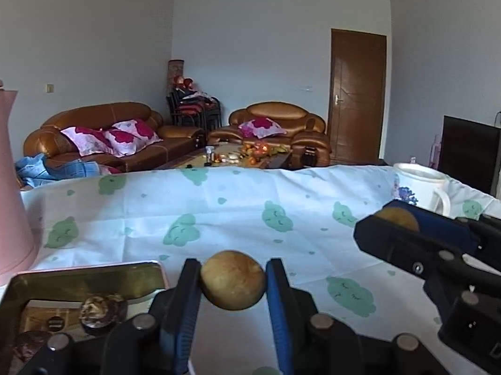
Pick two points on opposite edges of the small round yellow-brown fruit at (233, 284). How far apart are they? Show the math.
Physical span ≈ 2.4 cm
Edge pixels: (233, 250), (233, 310)
Span in pixels = 310 − 250 = 60 px
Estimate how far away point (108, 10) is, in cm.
279.8
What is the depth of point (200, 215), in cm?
41.9
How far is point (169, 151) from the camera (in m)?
2.88
